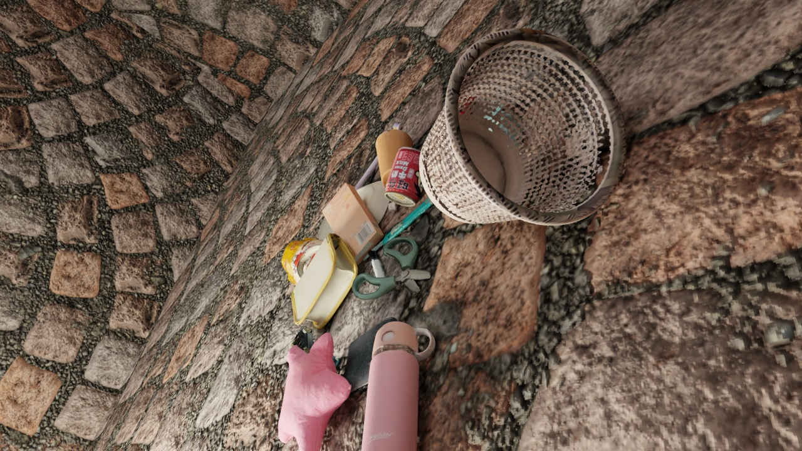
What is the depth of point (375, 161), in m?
1.32
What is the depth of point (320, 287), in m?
1.09
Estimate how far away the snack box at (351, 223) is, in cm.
114.5
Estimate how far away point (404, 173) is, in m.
1.02
